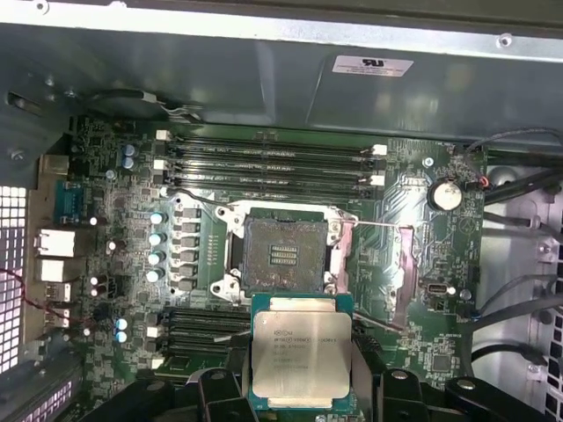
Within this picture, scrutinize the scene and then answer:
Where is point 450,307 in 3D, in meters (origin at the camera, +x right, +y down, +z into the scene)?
(0.126, 0.069, 0.258)

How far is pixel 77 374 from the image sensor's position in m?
0.25

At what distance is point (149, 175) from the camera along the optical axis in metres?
0.26

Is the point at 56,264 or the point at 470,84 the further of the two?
the point at 56,264

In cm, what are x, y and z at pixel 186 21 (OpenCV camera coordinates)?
(-2.9, -5.8, 10.4)

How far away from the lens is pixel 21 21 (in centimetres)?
10.5

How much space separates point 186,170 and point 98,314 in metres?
0.12

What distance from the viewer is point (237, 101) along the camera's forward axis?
20.9 cm

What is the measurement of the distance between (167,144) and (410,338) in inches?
8.87

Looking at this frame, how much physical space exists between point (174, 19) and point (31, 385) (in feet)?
0.79

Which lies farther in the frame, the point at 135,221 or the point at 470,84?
the point at 135,221

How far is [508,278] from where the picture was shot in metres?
0.27

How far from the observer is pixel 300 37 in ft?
0.34

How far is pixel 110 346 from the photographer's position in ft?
0.85

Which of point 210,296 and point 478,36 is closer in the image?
point 478,36

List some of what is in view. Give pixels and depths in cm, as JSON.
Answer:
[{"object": "cpu", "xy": [301, 359], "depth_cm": 14.6}, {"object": "motherboard", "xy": [98, 149], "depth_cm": 25.6}, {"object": "bare socket", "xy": [281, 255], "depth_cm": 25.3}]

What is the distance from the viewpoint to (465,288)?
0.26 m

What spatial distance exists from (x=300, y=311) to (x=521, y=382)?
0.24 metres
